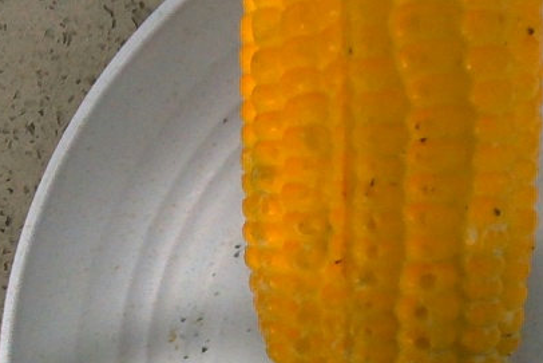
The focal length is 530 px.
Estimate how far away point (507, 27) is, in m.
0.064
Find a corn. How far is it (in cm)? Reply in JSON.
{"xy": [395, 47], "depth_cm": 6.4}
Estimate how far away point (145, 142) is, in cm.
10.7
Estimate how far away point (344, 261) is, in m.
0.069
